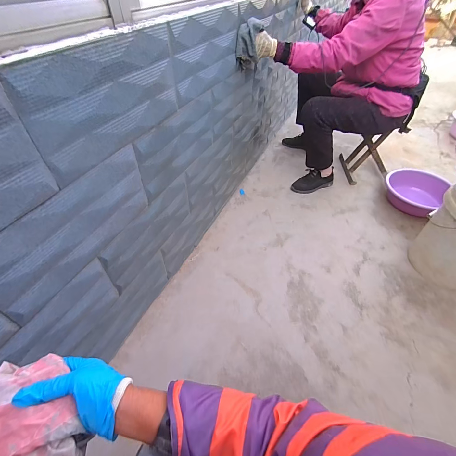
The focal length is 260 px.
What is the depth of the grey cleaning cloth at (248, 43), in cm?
91.1
